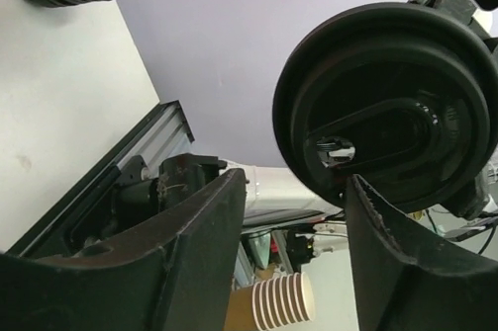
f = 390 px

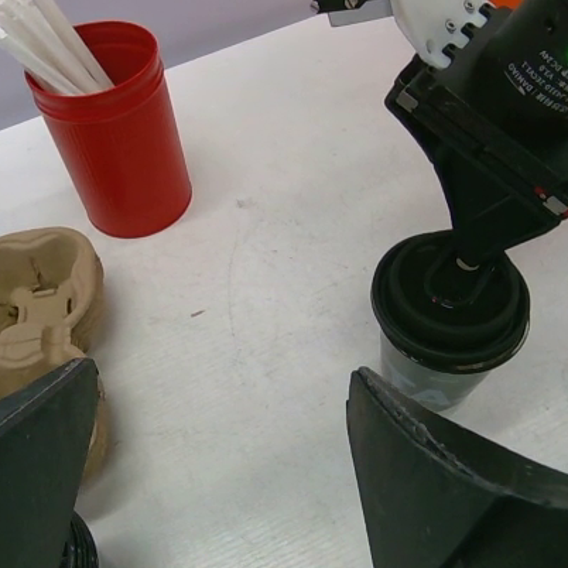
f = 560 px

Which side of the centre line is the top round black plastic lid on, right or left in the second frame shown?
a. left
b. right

b. right

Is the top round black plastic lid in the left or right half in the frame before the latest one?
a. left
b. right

b. right

